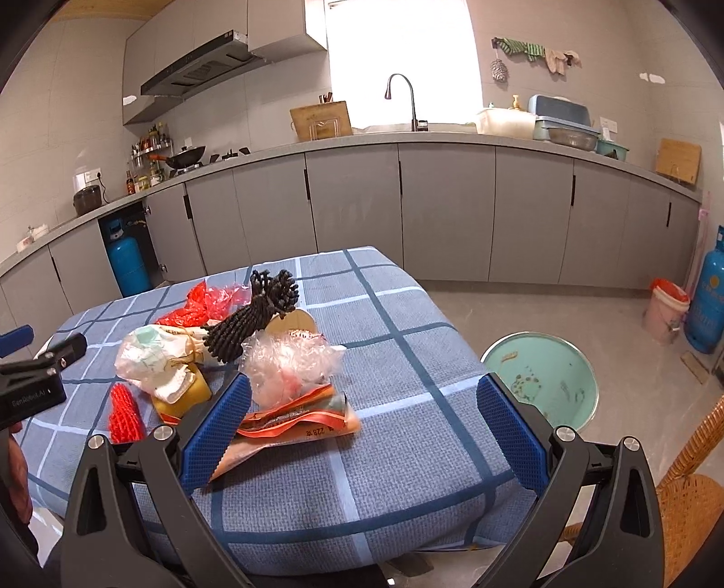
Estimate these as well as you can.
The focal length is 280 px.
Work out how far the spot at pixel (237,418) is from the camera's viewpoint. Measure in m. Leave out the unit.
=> 0.09
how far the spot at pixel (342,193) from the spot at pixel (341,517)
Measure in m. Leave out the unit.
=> 1.22
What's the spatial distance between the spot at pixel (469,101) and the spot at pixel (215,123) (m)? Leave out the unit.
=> 1.79
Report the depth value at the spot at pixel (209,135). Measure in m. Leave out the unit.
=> 1.65
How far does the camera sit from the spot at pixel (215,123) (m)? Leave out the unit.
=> 1.60
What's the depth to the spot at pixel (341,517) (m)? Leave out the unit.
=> 0.15
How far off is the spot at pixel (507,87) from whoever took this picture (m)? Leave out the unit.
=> 1.16
